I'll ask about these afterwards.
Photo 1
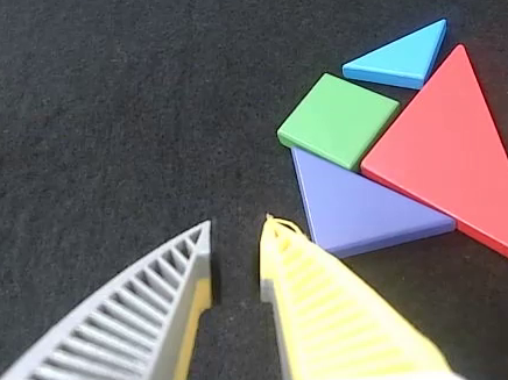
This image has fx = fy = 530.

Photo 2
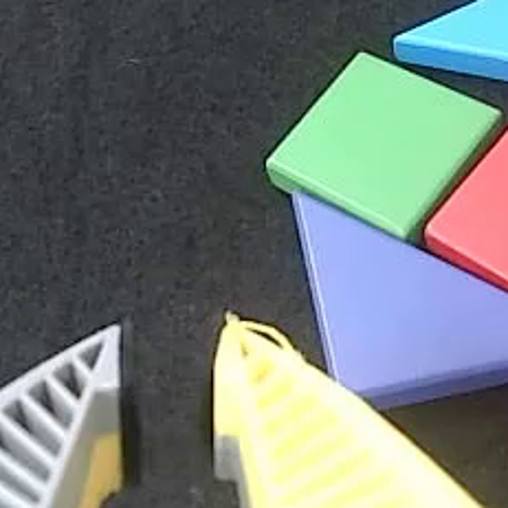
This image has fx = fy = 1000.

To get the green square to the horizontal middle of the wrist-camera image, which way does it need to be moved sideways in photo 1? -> left
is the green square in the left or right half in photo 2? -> right
